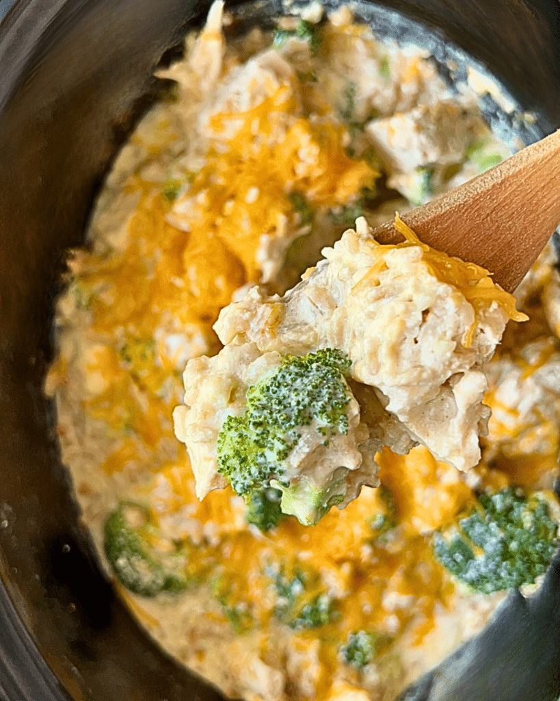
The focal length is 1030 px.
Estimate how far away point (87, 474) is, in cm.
32.6
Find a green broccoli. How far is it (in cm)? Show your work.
Position in the image: (282, 432)
Opposite edges: (247, 500), (322, 350)
Apparent size = sqrt((322 - 247)^2 + (500 - 350)^2) = 168 px
Real size ≈ 3.8 cm
Depth = focal length * real size / apparent size = 1030 * 3.8 / 168 = 23.3 cm
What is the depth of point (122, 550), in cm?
32.4
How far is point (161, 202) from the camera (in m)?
0.32
